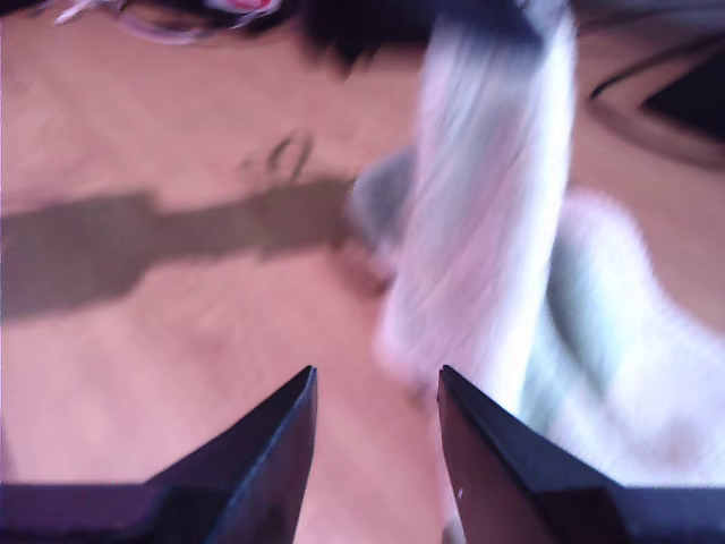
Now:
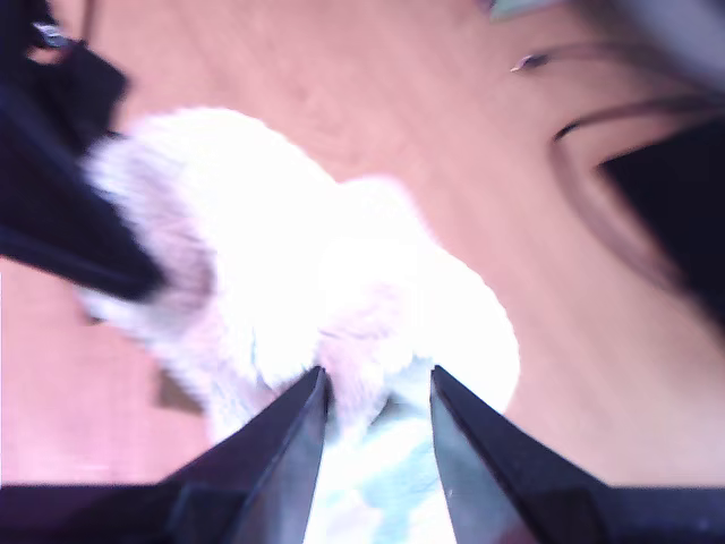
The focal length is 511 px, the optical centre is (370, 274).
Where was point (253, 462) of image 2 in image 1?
on the gripper
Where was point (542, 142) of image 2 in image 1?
[578, 106]
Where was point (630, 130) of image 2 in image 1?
[657, 74]
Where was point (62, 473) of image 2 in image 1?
hidden
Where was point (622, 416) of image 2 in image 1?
out of view
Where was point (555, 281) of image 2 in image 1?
[648, 200]
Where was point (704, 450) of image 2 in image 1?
out of view
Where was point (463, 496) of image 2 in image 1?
on the gripper
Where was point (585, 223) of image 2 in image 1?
[653, 150]
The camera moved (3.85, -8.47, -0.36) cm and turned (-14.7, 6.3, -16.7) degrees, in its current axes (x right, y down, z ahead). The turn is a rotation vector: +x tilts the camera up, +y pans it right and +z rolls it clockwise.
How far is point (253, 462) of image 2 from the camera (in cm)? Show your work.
Match in image 1: it moves with the camera, so can't triangulate
Depth by eye: about 8.4 cm
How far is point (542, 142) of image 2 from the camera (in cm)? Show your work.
Match in image 1: (578, 106)
Lens distortion: small
Without the rotation = (578, 106) rotated by (14.7, -6.3, 16.7) degrees = (595, 25)
Shift in y = 25 - 142 = -117 px
Pixels from centre = 25 - 274 = -249 px
Depth = (focal length * move down - pixels from centre * move ahead) / shift = (511 * (-8.47) - (-249) * (-0.36)) / (-117) = (-4328.17 - 89.64) / (-117) = -4417.81 / (-117) = 37.8 cm
